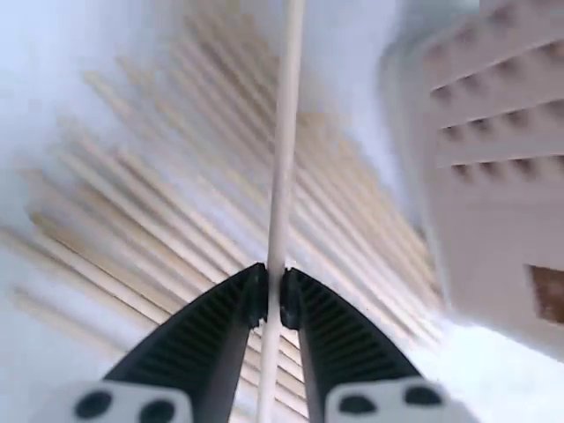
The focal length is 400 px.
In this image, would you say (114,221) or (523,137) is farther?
(114,221)

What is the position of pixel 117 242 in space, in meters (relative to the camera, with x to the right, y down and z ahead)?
(-0.076, 0.014, 0.176)

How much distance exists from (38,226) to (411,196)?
17.0cm

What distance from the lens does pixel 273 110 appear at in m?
0.179

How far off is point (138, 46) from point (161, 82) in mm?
17

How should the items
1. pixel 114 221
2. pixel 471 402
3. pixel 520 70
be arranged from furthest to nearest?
1. pixel 471 402
2. pixel 114 221
3. pixel 520 70

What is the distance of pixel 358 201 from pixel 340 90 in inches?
2.07

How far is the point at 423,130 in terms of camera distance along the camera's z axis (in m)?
0.184

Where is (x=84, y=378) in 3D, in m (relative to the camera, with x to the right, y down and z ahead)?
(-0.094, 0.075, 0.180)

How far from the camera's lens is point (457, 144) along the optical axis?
166mm

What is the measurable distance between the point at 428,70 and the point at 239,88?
0.082 m

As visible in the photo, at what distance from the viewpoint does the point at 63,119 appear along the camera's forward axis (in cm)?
16.5

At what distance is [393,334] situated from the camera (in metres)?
0.206

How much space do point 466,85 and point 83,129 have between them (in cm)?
15.5

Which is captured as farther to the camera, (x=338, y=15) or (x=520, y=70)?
(x=338, y=15)

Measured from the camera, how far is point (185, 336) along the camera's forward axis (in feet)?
0.314

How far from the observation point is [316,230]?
191mm

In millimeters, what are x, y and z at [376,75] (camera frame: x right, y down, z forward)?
(40, -64, 186)

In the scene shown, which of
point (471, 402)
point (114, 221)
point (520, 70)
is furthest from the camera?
point (471, 402)

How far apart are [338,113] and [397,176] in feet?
0.139

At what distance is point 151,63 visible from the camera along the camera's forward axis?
16.7 cm

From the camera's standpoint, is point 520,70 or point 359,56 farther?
point 359,56

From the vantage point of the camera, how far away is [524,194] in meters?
0.140
